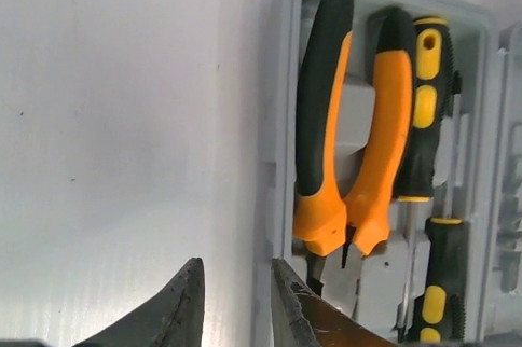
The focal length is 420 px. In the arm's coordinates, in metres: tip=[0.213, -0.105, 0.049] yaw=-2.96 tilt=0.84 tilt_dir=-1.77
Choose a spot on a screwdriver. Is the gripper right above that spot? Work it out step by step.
Screwdriver: at (413, 188)
Spot straight below the gripper: (203, 251)
Offset right in the image ≈ 0.098 m
Offset up in the image ≈ 0.026 m
Image right, in the arm's axes = (cos(yaw), sin(yaw)) = (cos(-2.96), sin(-2.96)) = (-0.984, -0.181)
Image up, in the arm's axes = (-sin(yaw), cos(yaw)) = (0.181, -0.984)
Move = offset right · image right + offset up · image up = 0.098 · (-0.984, -0.181) + 0.026 · (0.181, -0.984) = (-0.092, -0.043) m
Goal = tip + move = (0.213, -0.105) + (-0.092, -0.043) = (0.121, -0.148) m
Length of the move = √((-0.092)² + (-0.043)²) = 0.102 m
Lined up (within 0.02 m)? 0.102 ≥ 0.02, so no
